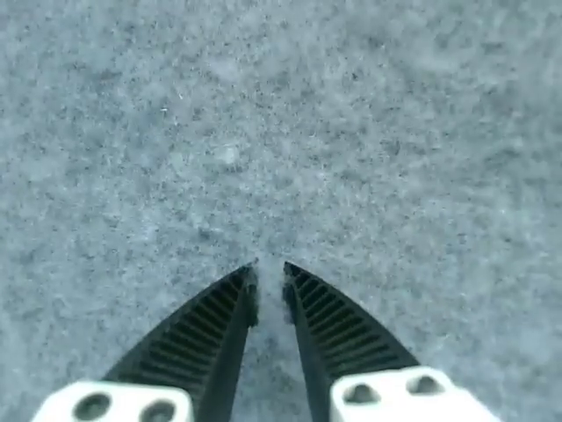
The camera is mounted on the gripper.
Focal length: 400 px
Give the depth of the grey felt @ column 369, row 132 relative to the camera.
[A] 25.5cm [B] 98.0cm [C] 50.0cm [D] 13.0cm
[D]

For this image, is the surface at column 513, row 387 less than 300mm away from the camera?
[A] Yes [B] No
[A]

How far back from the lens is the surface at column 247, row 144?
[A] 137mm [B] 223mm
[A]

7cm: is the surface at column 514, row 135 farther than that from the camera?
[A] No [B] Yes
[B]

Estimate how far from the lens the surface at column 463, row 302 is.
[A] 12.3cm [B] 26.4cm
[A]

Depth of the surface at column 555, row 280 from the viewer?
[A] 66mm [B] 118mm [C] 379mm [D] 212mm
[B]

